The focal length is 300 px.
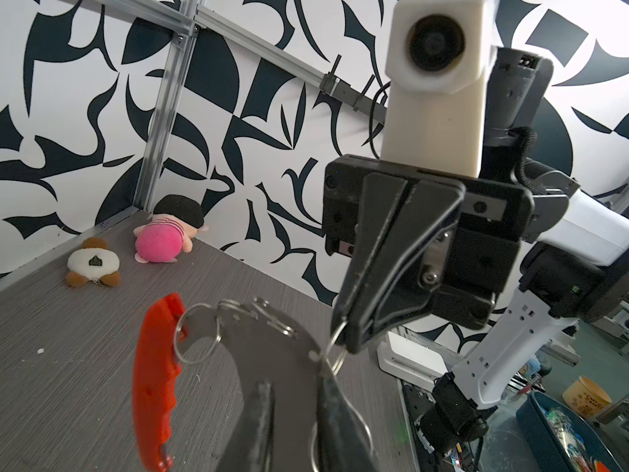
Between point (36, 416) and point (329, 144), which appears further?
point (329, 144)

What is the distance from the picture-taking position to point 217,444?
410mm

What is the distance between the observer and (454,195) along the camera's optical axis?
136 mm

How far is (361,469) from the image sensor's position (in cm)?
6.3

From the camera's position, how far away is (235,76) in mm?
666

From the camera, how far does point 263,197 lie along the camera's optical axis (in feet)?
2.54

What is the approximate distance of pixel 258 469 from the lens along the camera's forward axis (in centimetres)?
6.6

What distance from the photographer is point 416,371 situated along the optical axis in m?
0.71

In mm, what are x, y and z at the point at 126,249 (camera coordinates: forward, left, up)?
(601, 396, -26)

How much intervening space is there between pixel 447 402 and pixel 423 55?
590 mm

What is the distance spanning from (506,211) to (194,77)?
72.2 cm

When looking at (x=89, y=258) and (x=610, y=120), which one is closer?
(x=89, y=258)

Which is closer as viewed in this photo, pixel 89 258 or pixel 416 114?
pixel 416 114

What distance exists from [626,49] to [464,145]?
0.77m

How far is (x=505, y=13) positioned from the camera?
0.60m

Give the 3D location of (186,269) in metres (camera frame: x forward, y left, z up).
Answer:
(0.644, 0.284, -0.068)
